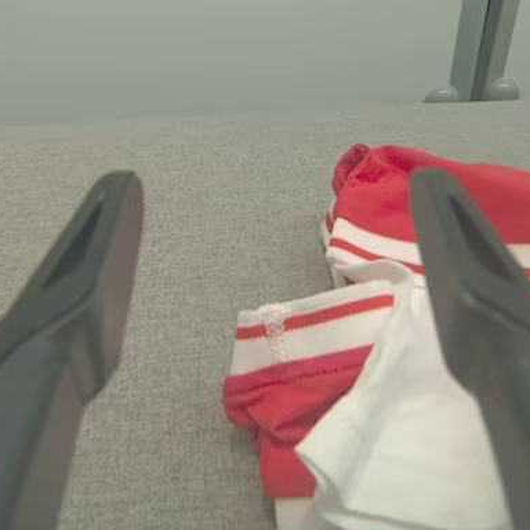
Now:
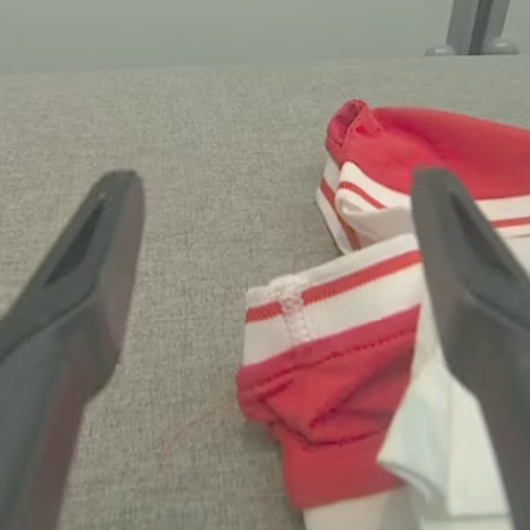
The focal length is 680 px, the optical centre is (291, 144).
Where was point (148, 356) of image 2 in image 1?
[165, 391]
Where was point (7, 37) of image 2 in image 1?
[30, 83]
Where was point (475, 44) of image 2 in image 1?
[477, 87]
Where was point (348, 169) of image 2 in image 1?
[344, 221]
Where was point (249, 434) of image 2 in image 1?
[254, 461]
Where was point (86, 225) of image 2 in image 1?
on the gripper
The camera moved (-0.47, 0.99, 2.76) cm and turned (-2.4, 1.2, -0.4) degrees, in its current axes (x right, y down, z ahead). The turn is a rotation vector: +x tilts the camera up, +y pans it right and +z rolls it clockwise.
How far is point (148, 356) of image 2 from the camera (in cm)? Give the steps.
Match in image 1: (165, 391)
Lens distortion: small
Without the rotation = (165, 391) rotated by (2.4, -1.2, 0.4) degrees = (150, 359)
Disparity in y = 359 - 356 = 3 px, too small to triangulate
Estimated depth ~ 20.0 cm
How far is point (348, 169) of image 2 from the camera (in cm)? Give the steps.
Match in image 1: (344, 221)
Lens distortion: small
Without the rotation = (344, 221) rotated by (2.4, -1.2, 0.4) degrees = (329, 192)
Disparity in y = 192 - 169 = 23 px
Pixels from centre = 192 - 144 = 48 px
Depth = (focal length * move down - pixels from centre * move ahead) / disparity = (680 * 0.99 - 48 * 2.76) / 23 = (673.2 - 132.48) / 23 = 540.72 / 23 = 23.5 cm
